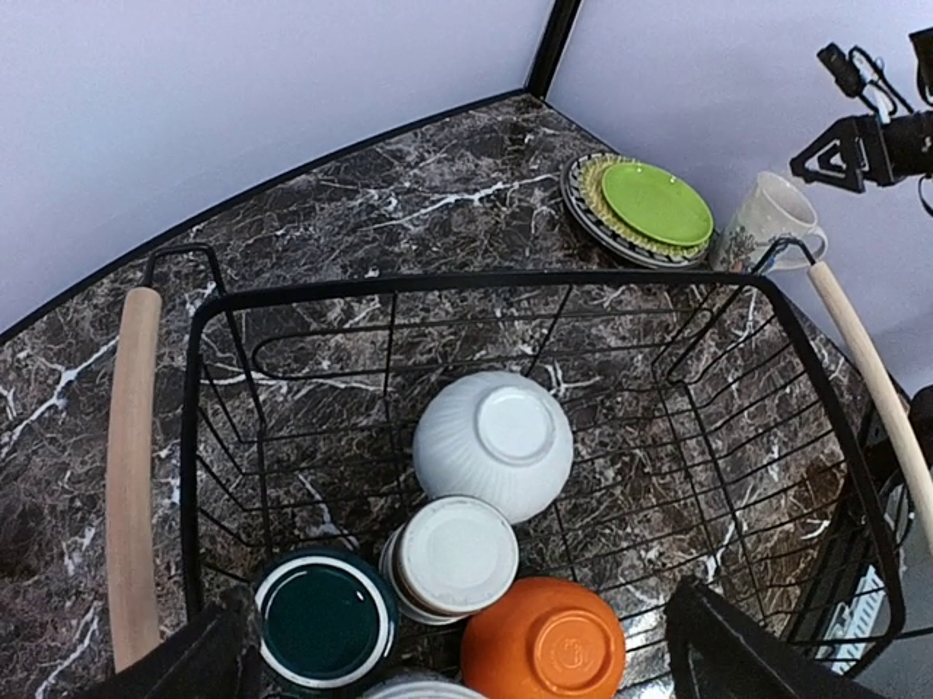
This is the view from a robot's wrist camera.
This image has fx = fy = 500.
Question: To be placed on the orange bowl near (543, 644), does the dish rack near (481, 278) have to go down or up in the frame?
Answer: Down

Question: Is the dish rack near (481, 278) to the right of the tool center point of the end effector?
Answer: Yes

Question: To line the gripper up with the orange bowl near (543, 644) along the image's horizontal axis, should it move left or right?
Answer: Right

